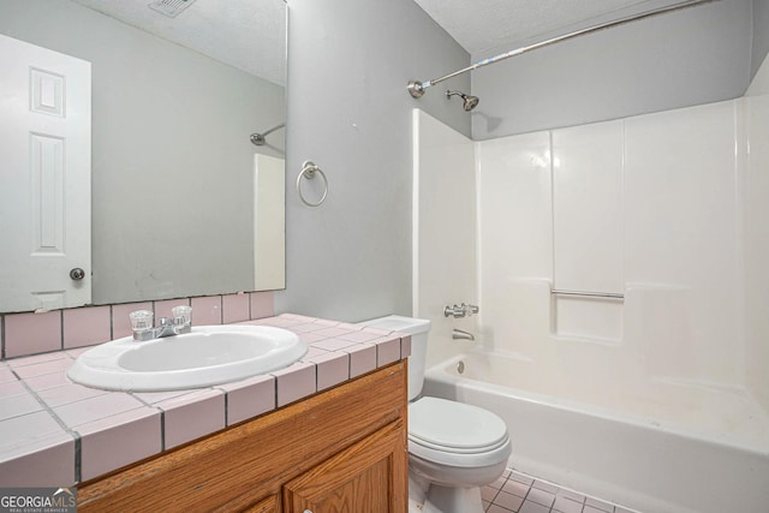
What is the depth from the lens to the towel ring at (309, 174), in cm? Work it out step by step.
Edge pixels: (312, 161), (312, 207)
Real size across the view ≈ 17.0 cm
Apparent size = 207 − 161 = 46 px
Focal length ≈ 380 px
Distance from the camera = focal length × real size / apparent size = 380 × 17.0 / 46 = 140.4 cm
